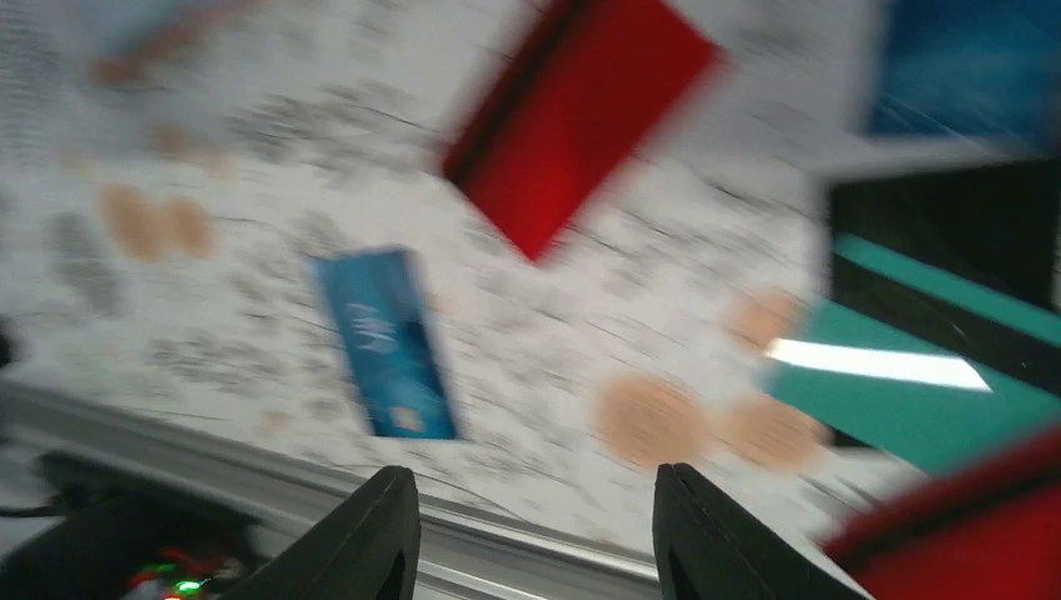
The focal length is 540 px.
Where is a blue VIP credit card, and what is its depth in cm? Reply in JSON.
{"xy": [373, 296], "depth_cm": 21.7}
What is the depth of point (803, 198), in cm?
14.5
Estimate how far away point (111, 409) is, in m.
0.335
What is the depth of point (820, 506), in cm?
17.5
